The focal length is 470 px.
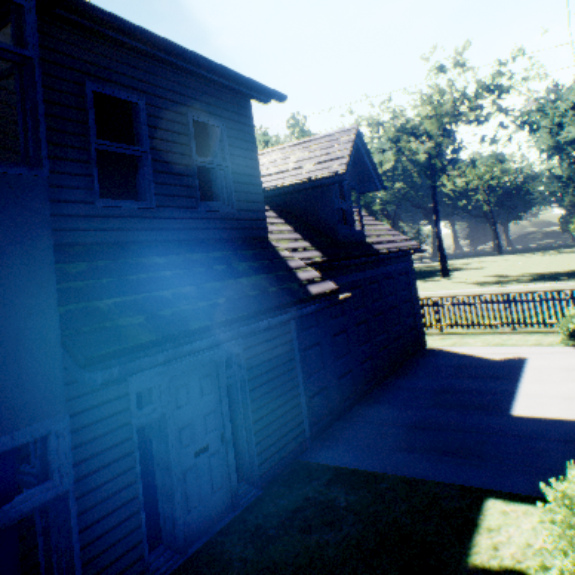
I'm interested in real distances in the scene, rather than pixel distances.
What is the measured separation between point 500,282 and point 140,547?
123 feet

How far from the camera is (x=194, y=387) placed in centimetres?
691

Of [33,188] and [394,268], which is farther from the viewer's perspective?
[394,268]

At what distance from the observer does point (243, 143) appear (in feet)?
28.0

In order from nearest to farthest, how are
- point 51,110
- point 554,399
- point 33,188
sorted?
point 33,188 → point 51,110 → point 554,399

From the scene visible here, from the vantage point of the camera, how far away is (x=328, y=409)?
1071cm

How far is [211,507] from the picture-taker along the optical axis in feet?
23.2

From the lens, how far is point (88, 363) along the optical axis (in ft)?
12.7

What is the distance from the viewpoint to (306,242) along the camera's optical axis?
11.1m

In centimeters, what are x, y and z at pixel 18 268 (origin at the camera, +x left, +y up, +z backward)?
(205, 13, -338)

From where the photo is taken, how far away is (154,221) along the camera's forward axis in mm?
6321

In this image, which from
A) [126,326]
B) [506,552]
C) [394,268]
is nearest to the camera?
[126,326]

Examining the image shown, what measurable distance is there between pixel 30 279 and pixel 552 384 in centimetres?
1217

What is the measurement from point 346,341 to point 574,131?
3000 inches

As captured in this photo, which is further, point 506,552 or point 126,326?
point 506,552

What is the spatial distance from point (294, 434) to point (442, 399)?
14.2 feet

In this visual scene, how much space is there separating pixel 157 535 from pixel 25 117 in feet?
17.9

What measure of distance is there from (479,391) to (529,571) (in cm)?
662

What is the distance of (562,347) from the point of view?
52.5ft

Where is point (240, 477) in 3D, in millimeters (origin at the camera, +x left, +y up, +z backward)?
(822, -2990, -8149)

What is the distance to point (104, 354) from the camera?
13.0ft

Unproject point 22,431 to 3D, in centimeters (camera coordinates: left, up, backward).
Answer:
(193, -104, -339)

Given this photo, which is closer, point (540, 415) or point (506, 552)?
point (506, 552)
